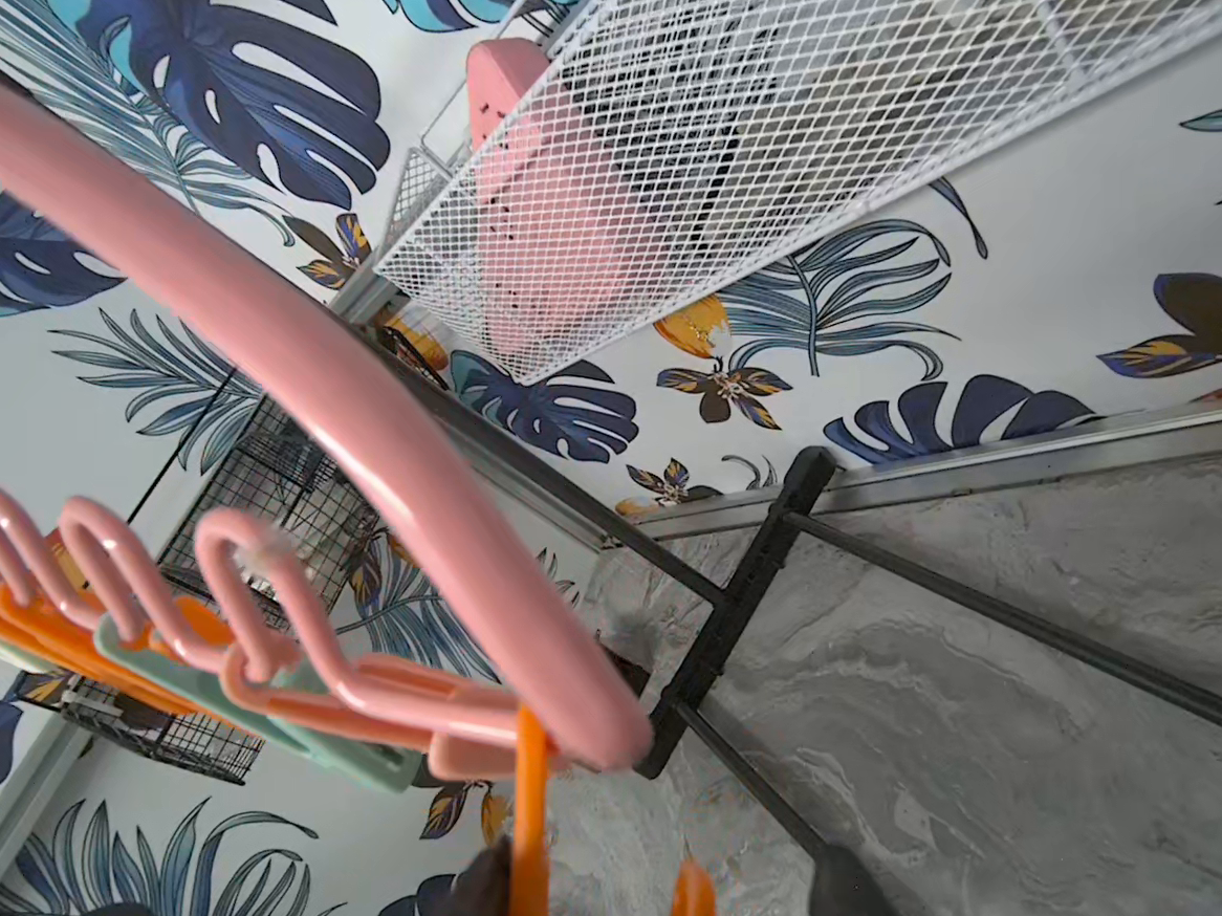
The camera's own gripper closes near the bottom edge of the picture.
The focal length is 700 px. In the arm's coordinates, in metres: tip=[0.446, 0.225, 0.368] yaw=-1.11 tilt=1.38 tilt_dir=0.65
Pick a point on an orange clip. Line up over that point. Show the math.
Orange clip: at (527, 831)
Where the gripper would land: (672, 889)
Error right in the picture ~ -0.005 m
Error up in the picture ~ 0.001 m
Picture right, in the arm's axes = (cos(yaw), sin(yaw)) = (cos(-1.11), sin(-1.11)) = (0.445, -0.896)
Picture up, in the arm's axes = (-sin(yaw), cos(yaw)) = (0.896, 0.445)
Move = error right * picture right + error up * picture up = -0.005 * (0.445, -0.896) + 0.001 * (0.896, 0.445) = (-0.001, 0.005) m
New position = tip + move = (0.446, 0.225) + (-0.001, 0.005) = (0.445, 0.230) m
Length of the move = sqrt((-0.001)**2 + 0.005**2) = 0.005 m
Lined up already (within 0.02 m)? 0.005 < 0.02, so yes
